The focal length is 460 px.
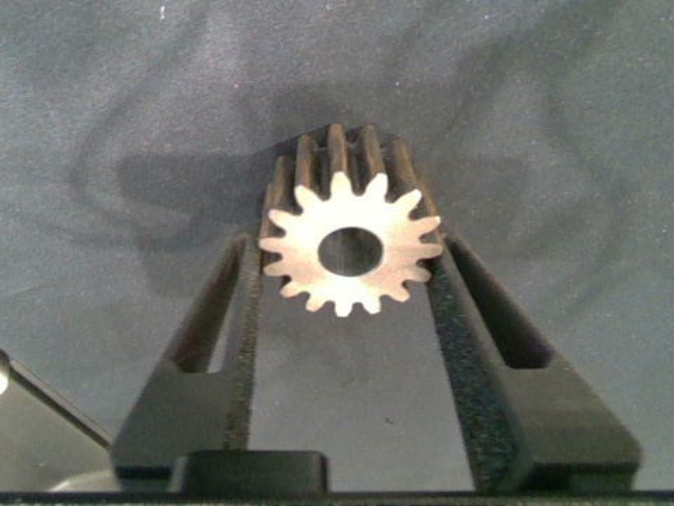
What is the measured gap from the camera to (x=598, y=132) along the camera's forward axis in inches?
4.69

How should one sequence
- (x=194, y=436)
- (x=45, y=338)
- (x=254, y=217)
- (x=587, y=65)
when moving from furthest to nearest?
(x=45, y=338) > (x=254, y=217) > (x=587, y=65) > (x=194, y=436)

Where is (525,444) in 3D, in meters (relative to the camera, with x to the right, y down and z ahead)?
(0.026, 0.027, 0.066)

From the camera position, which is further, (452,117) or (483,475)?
(452,117)

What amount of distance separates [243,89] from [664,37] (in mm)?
94

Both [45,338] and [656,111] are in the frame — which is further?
[45,338]

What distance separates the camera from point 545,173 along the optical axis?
0.412ft

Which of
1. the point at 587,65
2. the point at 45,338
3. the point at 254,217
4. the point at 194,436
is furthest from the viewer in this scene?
the point at 45,338

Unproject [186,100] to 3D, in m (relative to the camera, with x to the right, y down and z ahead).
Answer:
(-0.037, -0.037, 0.107)

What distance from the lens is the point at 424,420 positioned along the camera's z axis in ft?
0.654

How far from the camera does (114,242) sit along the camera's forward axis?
0.435ft

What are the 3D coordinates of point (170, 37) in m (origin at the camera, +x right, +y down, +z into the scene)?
(-0.037, -0.048, 0.098)

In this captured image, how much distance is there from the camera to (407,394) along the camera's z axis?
18.7 centimetres

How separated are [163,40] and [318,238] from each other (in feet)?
0.184

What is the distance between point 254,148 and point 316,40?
0.099 ft

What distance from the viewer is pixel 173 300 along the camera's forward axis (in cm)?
14.9

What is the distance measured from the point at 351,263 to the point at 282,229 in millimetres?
22

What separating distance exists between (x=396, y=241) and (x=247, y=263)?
3.4cm

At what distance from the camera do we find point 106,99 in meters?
0.105

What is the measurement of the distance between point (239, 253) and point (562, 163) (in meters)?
0.087

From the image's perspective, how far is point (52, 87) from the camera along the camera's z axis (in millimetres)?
103

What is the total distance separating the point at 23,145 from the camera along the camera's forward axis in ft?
0.366

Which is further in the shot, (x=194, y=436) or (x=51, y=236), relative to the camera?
(x=51, y=236)
